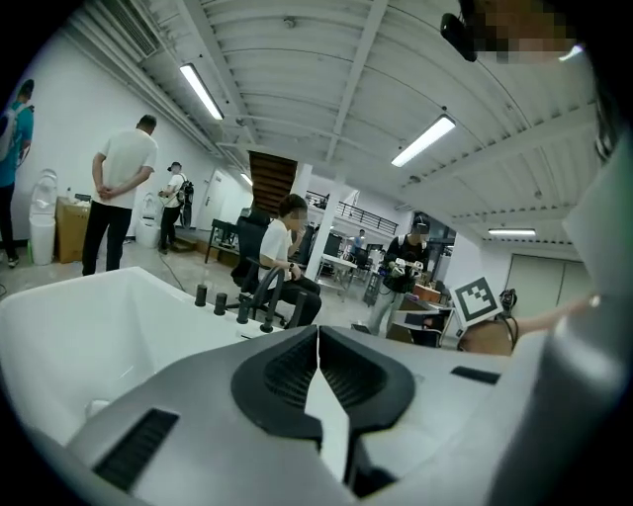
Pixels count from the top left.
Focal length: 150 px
the surface at [210, 295] camera distance - 163 cm
camera-to-surface at [201, 222] distance - 414 cm
the surface at [175, 265] distance from lens - 198 cm
